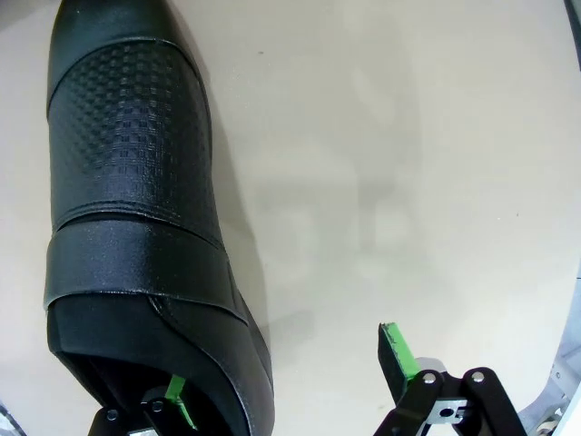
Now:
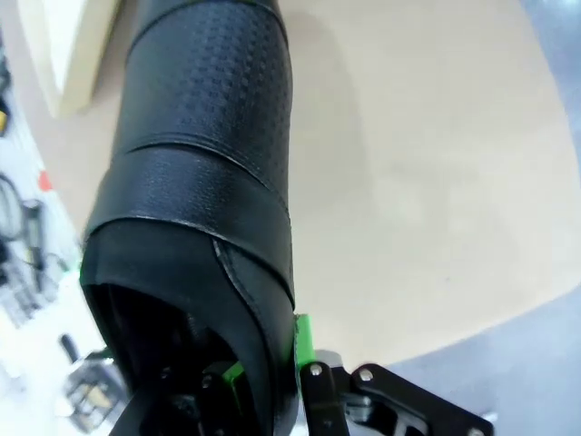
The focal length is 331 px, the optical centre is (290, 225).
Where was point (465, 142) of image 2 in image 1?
[469, 244]
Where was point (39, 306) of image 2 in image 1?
out of view
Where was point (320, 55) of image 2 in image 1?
[297, 46]
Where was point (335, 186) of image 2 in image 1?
[257, 267]
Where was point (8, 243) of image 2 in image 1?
out of view
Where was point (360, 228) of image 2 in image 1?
[281, 333]
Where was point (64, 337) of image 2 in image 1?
out of view
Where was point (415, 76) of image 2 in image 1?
[435, 129]
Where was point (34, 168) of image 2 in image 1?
out of view
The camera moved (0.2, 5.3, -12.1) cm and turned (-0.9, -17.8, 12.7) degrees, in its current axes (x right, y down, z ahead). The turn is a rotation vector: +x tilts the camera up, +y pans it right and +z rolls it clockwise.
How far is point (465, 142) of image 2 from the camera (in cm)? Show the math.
In image 1: (469, 244)
Lens distortion: too large to triangulate
Estimated depth ~ 25.9 cm
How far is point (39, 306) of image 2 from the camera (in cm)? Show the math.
In image 1: out of view, so can't triangulate
Estimated depth ~ 71.4 cm
